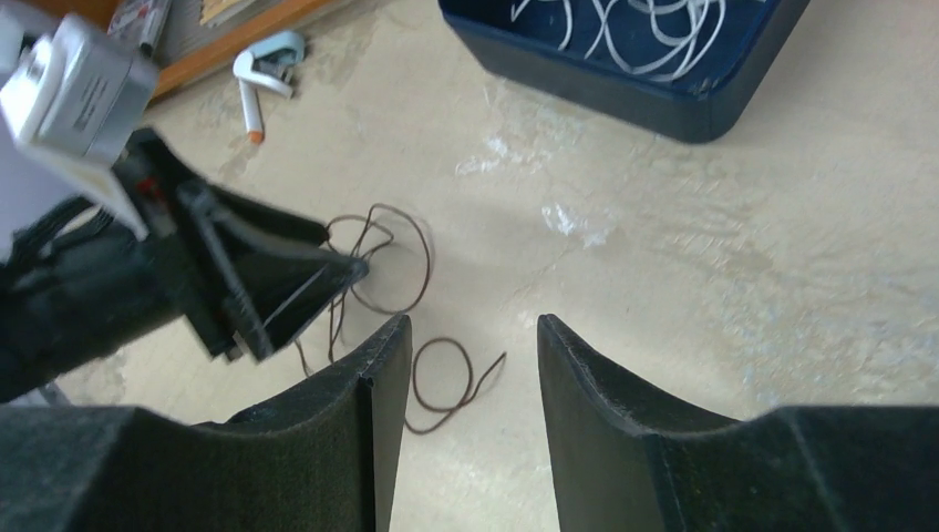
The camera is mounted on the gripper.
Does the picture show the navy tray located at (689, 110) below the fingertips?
No
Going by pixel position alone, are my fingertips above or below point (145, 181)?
Below
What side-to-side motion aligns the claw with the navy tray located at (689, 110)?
Right: 10.2 centimeters
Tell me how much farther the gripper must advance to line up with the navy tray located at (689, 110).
12.2 centimeters
